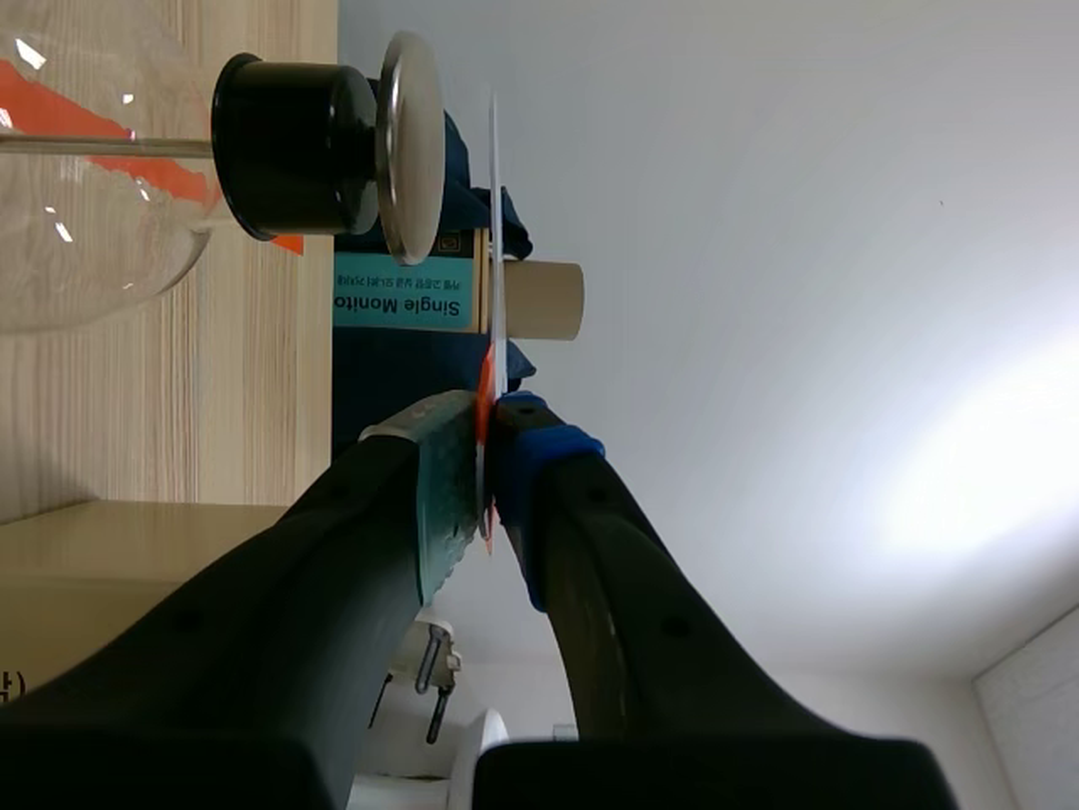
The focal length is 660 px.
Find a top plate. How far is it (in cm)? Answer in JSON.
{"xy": [410, 127], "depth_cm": 13.9}
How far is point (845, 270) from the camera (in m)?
1.07
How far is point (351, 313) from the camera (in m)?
0.58
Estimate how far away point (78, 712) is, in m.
0.05
